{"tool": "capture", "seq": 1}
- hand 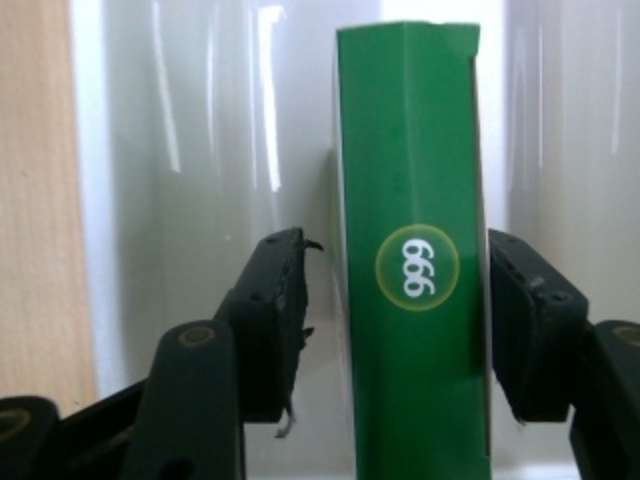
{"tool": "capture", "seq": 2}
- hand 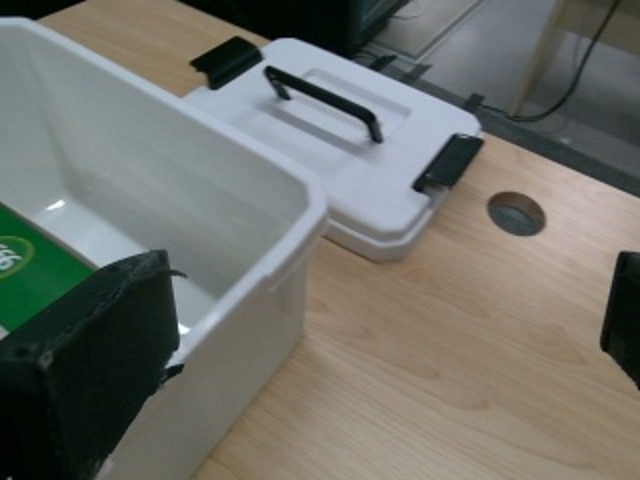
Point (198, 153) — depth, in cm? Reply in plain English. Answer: Estimated at 22.8 centimetres.
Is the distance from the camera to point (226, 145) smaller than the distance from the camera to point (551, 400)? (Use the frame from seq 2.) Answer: yep
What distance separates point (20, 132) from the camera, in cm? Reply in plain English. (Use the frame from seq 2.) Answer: Depth: 29.4 centimetres.
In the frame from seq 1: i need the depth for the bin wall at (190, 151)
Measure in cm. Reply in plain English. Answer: 22.3 centimetres from the camera.
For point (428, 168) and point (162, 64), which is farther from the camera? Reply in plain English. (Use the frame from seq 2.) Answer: Point (162, 64) is more distant.
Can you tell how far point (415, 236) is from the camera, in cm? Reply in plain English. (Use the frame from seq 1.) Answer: Point (415, 236) sits about 7.9 centimetres away.
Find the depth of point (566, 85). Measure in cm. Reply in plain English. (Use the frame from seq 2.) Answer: I'd estimate 153.3 centimetres.
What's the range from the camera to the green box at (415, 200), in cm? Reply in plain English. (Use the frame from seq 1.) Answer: Close to 7.8 centimetres.
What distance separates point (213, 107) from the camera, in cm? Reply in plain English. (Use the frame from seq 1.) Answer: About 22.4 centimetres.
